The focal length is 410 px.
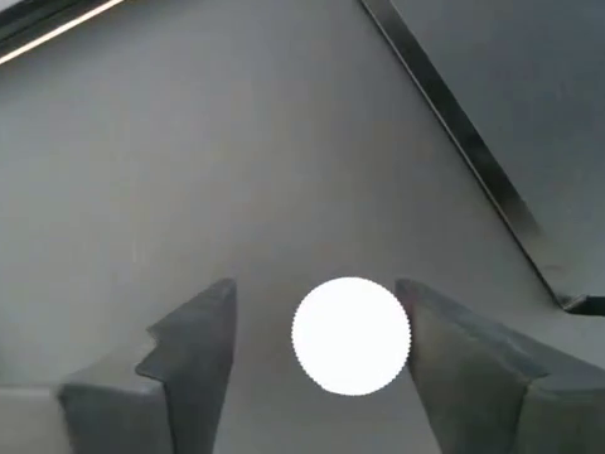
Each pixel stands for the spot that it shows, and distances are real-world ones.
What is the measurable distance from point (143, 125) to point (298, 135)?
0.212 ft

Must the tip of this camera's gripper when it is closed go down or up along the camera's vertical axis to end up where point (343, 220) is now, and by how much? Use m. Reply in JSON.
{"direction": "up", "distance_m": 0.023}

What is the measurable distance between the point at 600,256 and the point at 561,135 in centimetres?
5.3

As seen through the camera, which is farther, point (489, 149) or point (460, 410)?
point (489, 149)

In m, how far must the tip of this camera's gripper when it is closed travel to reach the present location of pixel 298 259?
0.054

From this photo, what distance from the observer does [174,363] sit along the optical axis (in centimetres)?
6.2

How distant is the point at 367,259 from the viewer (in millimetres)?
166

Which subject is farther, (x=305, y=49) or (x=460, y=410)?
(x=305, y=49)

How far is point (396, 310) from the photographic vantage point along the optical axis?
0.348 ft

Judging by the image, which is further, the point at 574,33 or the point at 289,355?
the point at 574,33

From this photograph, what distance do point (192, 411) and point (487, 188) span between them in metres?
0.149

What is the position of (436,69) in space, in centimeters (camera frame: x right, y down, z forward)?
(5.7, -6.7, 17.9)

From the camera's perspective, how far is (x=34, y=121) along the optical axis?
6.36 inches

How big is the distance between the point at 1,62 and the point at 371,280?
0.588 ft

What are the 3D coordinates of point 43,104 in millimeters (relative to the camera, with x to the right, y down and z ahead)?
(-108, -51, 163)

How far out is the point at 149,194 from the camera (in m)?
0.161

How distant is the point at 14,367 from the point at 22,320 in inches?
0.70

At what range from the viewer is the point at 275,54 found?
0.573 ft

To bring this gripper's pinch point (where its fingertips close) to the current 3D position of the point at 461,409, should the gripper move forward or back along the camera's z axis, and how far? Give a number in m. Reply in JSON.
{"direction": "back", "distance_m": 0.035}

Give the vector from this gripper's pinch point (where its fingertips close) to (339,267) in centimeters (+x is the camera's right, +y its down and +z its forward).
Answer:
(1.2, -0.4, 5.4)

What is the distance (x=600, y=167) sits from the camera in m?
0.180

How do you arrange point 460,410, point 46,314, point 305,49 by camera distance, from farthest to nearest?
point 305,49 → point 46,314 → point 460,410

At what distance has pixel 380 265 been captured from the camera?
0.543ft

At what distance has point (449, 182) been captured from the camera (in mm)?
173

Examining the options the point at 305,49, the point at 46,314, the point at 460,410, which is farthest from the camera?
the point at 305,49

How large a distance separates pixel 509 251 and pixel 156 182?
0.480 feet

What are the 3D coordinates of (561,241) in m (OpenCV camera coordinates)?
(0.106, 0.006, 0.174)
